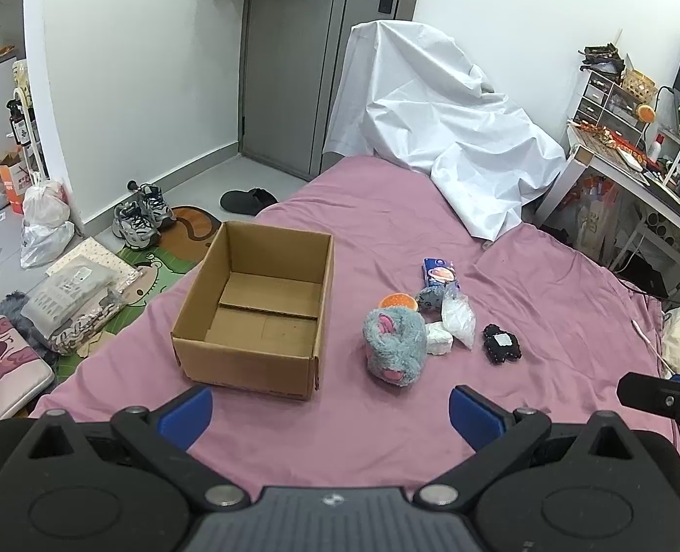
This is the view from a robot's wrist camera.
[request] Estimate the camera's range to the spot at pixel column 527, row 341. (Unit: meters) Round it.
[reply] About 0.48 meters from the camera.
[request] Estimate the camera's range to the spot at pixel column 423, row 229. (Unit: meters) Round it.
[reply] About 0.67 meters from the camera.
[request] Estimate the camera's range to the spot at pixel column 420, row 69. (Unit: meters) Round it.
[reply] About 0.86 meters from the camera.
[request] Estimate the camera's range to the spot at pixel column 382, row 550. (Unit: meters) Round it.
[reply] About 0.04 meters from the camera.
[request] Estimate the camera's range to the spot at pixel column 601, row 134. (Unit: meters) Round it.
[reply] About 0.74 meters from the camera.
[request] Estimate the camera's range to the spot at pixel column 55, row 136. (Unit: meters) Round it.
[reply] About 0.88 meters from the camera.
